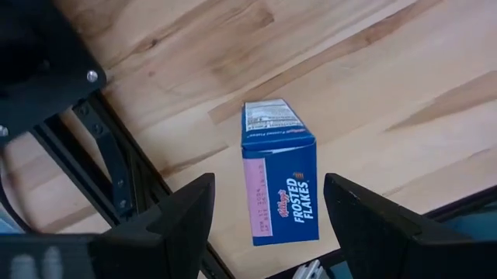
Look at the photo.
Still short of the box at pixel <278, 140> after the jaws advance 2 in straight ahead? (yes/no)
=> No.
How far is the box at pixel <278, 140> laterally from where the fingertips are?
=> 0.2 in to the right.
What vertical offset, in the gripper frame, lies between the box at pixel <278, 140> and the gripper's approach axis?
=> 0.3 in up.
